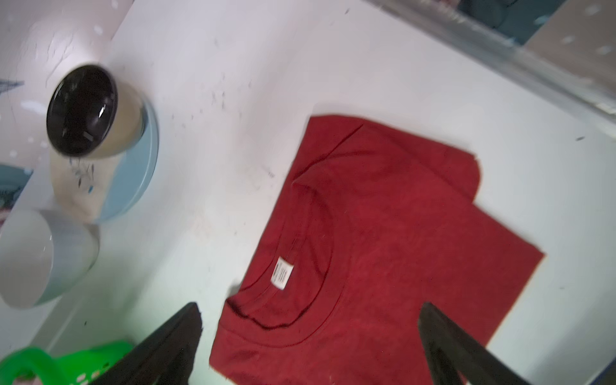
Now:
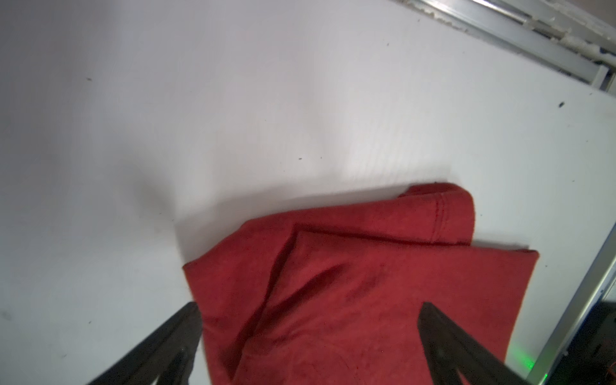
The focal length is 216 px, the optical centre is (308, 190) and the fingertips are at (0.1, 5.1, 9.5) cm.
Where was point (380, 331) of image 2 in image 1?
[382, 221]
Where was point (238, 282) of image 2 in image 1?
[325, 137]
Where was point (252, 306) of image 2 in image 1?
[325, 151]
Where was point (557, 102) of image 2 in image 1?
[575, 137]
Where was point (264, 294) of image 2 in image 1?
[333, 148]
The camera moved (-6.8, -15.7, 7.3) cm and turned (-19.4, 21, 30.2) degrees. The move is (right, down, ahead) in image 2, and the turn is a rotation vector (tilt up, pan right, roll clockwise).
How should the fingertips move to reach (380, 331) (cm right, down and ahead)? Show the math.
In image 1: (382, 221)
Lens distortion: small
With the camera's turn undone = (382, 221) rotated by (19.4, -21, -30.2) degrees = (290, 130)
Parallax in y = 130 − 331 = -201 px
Pixels from centre = 130 − 190 = -60 px
Depth = (focal length × move down − pixels from centre × move ahead) ÷ parallax = (216 × (-15.7) − (-60) × 7.3) ÷ (-201) = (-3391.2 − (-438)) ÷ (-201) = -2953.2 ÷ (-201) = 14.7 cm
Right of the camera ≈ 4.9 cm
Down from the camera ≈ 9.0 cm
Offset = (right, down, depth) − fingertips = (4.9, 9.0, 14.7) − (0.1, 5.1, 9.5) = (4.8, 3.9, 5.2) cm
Would closing now pinch that exact spot? no
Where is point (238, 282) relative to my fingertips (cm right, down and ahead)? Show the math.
In image 1: (325, 137)
Lens distortion: small
With the camera's turn undone = (325, 137) rotated by (19.4, -21, -30.2) degrees = (184, 66)
Parallax in y = 66 − 282 = -216 px
Pixels from centre = 66 − 190 = -124 px
Depth = (focal length × move down − pixels from centre × move ahead) ÷ parallax = (216 × (-15.7) − (-124) × 7.3) ÷ (-216) = (-3391.2 − (-905.2)) ÷ (-216) = -2486 ÷ (-216) = 11.5 cm
Right of the camera ≈ -3.7 cm
Down from the camera ≈ 4.6 cm
Offset = (right, down, depth) − fingertips = (-3.7, 4.6, 11.5) − (0.1, 5.1, 9.5) = (-3.8, -0.5, 2.0) cm
Would closing now pinch that exact spot? no
